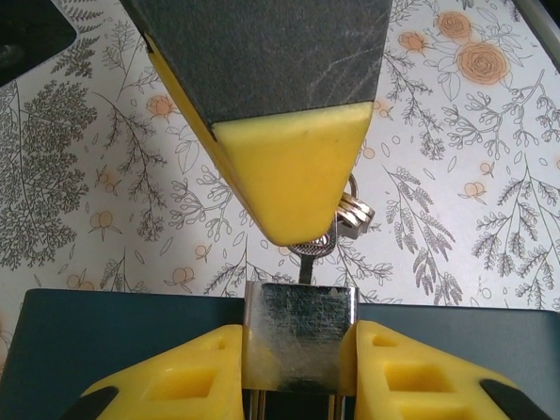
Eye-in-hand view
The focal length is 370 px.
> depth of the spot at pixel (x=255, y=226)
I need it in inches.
around 9.6 in
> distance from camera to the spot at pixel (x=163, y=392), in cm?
around 7.0 cm
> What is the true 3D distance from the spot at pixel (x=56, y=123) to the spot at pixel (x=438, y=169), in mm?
around 281 mm
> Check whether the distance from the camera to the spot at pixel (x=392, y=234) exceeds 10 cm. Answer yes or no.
yes
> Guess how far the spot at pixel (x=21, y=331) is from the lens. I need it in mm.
around 107 mm
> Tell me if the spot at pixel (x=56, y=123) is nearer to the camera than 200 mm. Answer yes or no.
no
